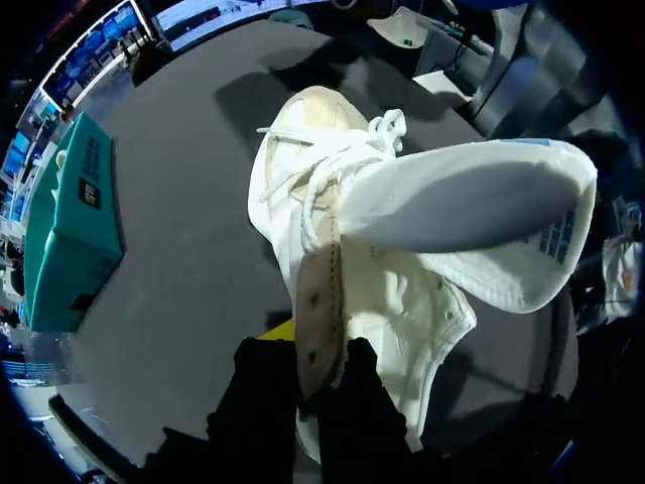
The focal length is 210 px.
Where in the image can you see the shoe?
(403,273)

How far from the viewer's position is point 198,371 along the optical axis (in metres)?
0.195

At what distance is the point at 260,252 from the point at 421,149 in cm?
25.7

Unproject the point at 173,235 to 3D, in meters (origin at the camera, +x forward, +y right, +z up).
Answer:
(0.238, -0.188, 0.008)

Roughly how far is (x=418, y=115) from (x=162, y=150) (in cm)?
43.9

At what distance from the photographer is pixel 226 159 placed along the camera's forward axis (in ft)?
0.860

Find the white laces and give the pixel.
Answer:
(308, 201)

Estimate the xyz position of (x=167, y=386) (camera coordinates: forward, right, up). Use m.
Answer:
(0.187, -0.203, -0.199)

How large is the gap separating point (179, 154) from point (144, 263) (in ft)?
0.581

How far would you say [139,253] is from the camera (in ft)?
0.766

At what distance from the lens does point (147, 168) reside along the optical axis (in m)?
0.270

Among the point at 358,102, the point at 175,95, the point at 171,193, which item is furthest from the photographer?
the point at 175,95

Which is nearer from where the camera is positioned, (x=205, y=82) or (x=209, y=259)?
(x=209, y=259)

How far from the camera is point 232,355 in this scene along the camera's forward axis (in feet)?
0.663

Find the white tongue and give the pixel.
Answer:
(474, 197)

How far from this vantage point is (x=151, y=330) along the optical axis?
20.7 centimetres

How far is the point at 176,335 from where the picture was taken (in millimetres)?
206

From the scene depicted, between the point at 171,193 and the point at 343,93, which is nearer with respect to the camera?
the point at 171,193

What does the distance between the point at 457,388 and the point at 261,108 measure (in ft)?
1.619

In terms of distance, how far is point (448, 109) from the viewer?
282 mm
